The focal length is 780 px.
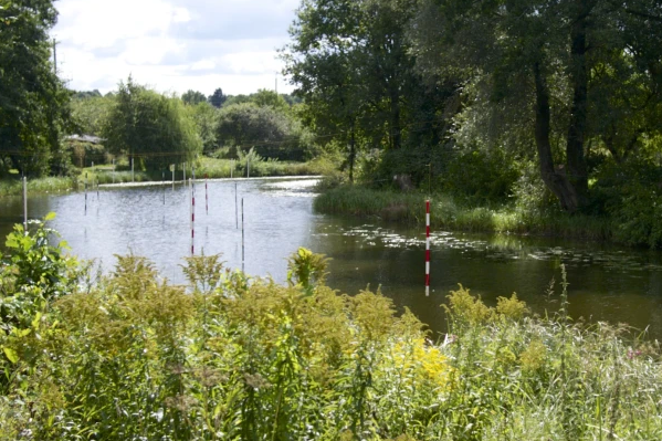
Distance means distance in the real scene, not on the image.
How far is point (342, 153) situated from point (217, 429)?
124 feet

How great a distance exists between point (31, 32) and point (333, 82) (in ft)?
49.1

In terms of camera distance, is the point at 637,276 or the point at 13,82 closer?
the point at 637,276

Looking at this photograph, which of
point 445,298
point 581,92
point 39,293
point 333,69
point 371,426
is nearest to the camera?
point 371,426

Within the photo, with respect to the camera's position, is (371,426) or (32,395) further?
(32,395)

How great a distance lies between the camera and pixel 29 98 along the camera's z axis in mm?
37535

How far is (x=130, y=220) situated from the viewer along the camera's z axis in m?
25.5

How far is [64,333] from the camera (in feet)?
13.2

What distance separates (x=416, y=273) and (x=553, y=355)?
9.56 metres

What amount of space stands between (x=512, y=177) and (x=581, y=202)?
481 centimetres

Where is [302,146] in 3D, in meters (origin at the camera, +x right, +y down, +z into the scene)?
(-2.36, -6.12, 64.29)

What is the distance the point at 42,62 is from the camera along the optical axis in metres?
38.9

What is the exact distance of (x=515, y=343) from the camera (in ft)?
18.6

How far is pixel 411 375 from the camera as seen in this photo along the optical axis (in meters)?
4.23

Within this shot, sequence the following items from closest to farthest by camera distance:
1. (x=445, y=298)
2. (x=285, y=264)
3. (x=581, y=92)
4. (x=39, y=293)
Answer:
(x=39, y=293) → (x=445, y=298) → (x=285, y=264) → (x=581, y=92)

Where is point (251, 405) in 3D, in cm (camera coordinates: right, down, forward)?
(-31, 71, 301)

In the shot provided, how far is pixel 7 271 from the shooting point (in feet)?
21.0

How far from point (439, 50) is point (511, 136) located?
3.08 metres

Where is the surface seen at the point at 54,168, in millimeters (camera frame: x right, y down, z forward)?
(-15549, -2930, 44293)

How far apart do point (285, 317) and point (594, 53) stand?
17.1m

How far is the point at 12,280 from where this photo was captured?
6.38 meters

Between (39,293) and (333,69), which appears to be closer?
(39,293)

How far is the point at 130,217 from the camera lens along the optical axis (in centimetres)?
2671
